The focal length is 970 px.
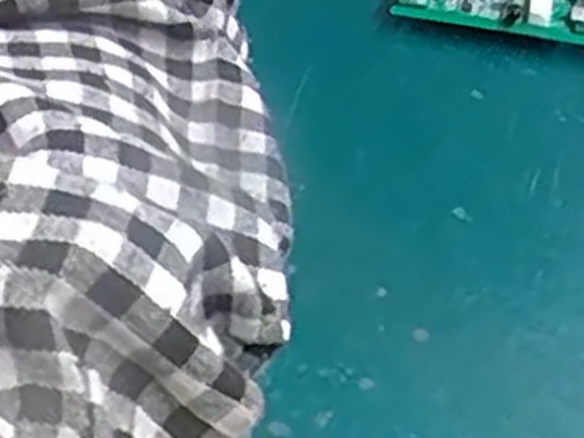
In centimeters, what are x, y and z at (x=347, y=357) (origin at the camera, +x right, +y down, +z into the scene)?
(1.4, 3.5, 24.6)

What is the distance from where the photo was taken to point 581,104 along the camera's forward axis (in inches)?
12.44

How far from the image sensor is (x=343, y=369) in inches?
9.59

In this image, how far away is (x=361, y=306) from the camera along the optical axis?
25.9 cm

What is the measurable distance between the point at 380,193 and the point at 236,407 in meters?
0.143

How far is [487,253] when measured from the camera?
0.895 feet

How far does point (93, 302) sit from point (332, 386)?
0.109 meters

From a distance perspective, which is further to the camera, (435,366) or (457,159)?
(457,159)

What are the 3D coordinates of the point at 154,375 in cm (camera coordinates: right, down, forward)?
(-2.1, 2.4, 15.2)

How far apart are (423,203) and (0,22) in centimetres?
13.2

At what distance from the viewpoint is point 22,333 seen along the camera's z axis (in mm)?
135

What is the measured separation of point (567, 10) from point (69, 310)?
251 millimetres

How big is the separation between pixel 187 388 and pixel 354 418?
0.090 meters

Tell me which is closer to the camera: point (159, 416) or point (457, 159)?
point (159, 416)

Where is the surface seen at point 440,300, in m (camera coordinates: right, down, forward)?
(0.040, 0.022, 0.260)

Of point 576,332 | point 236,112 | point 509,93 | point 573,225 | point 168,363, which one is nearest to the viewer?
point 168,363

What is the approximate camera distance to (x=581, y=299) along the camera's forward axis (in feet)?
0.858

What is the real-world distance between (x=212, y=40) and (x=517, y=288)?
0.107m

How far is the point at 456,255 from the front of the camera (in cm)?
27.3

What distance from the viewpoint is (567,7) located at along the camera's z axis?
0.341 m

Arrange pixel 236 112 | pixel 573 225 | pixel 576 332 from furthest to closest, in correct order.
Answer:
pixel 573 225 → pixel 576 332 → pixel 236 112

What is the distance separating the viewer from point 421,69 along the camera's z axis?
1.092ft

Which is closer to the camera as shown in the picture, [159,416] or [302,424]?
[159,416]
